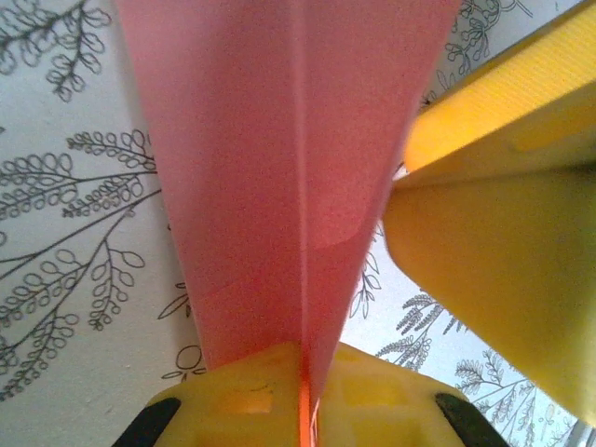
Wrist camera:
[request] Starting from the current fingertip position, how should the arm move in the gripper frame to reach the pink paper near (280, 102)?
A) 0.7 centimeters left / 6.0 centimeters down / 1.9 centimeters forward
B) 0.7 centimeters left / 6.0 centimeters up / 1.9 centimeters forward
[reply] B)
